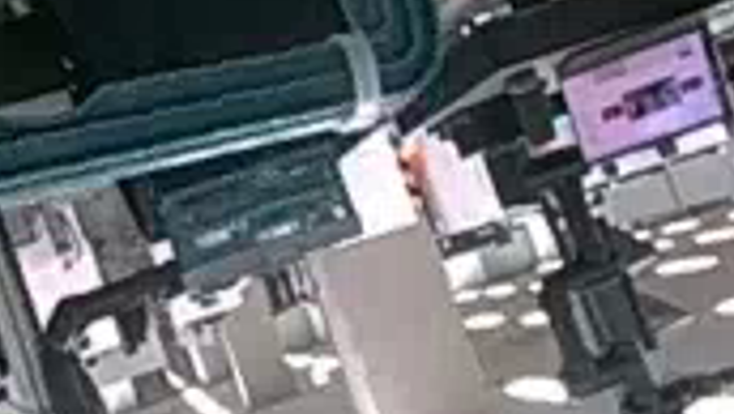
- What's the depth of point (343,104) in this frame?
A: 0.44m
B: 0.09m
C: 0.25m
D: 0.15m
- D
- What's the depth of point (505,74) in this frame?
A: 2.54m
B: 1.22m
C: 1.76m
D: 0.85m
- C
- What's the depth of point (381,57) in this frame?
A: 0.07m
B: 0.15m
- B
